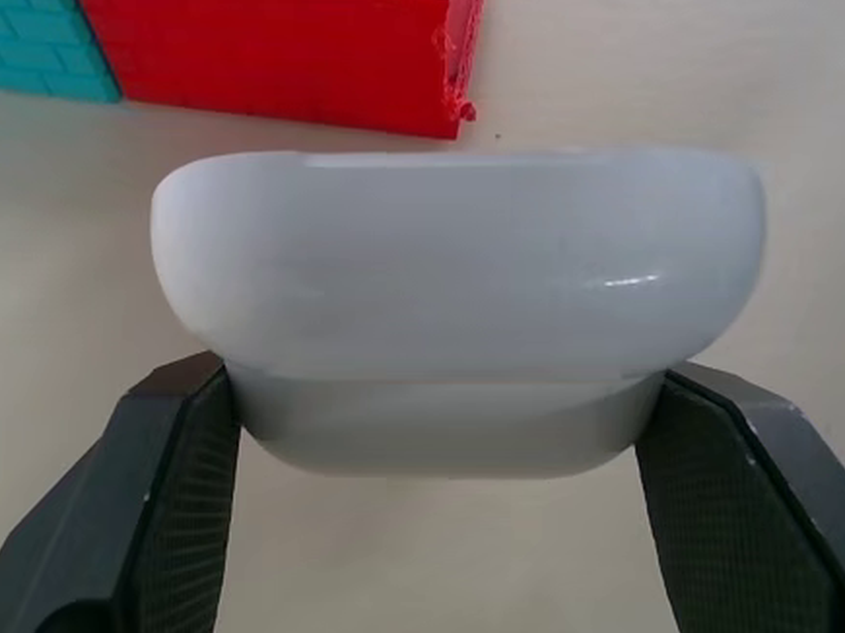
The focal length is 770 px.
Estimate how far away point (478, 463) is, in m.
0.09
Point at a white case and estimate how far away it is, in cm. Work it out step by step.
Pixel: (457, 301)
Edge pixels: (180, 316), (741, 311)
Span in pixels = √((741 - 180)² + (316 - 311)²) = 561 px
True span ≈ 5.3 cm
Depth = focal length · true span / span in pixels = 770 · 5.3 / 561 = 7.3 cm
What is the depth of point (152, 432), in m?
0.07
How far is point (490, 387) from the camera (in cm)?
8.0
